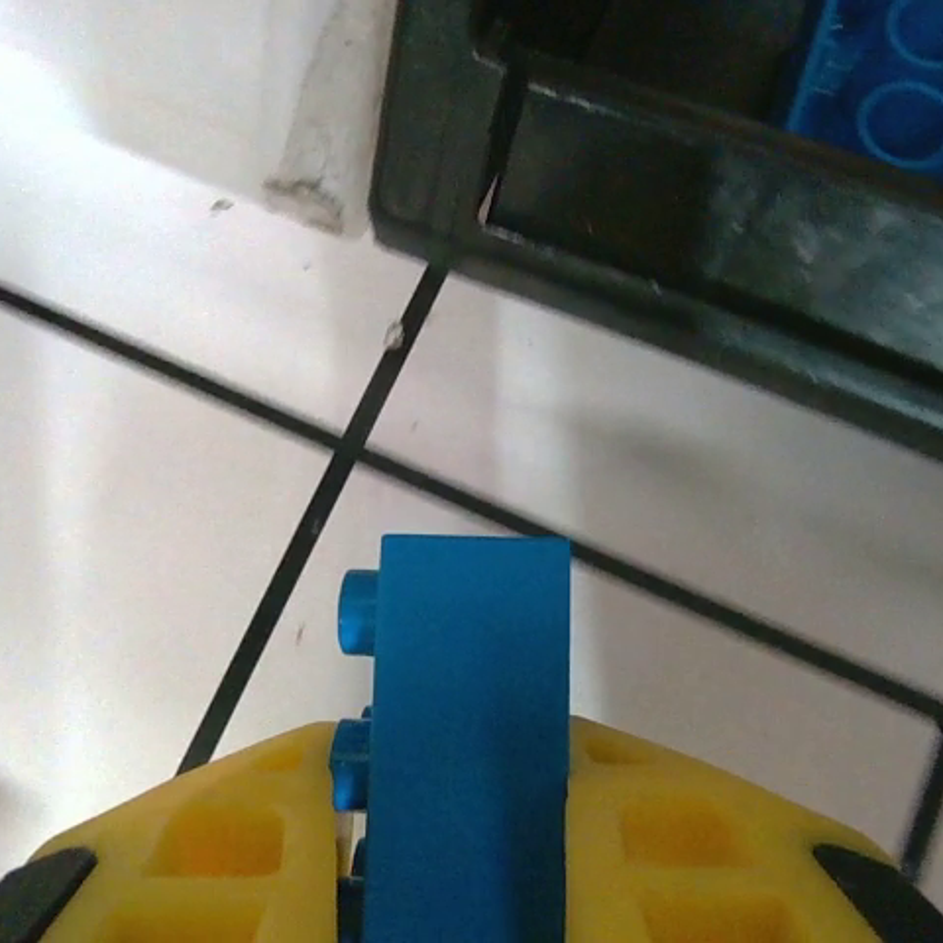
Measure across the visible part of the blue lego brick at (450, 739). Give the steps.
True size ≈ 1.8 cm
Edge pixels: (370, 739), (566, 739)
Size in pixels = 566 - 370 = 196 px
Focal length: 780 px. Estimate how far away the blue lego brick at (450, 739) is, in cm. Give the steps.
Distance = focal length * true size / size in pixels = 780 * 1.8 / 196 = 7.2 cm
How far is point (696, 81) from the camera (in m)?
0.131
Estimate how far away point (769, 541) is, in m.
0.119
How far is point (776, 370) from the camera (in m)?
0.094
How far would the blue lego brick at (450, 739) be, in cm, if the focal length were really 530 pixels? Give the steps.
Distance = focal length * true size / size in pixels = 530 * 1.8 / 196 = 4.9 cm
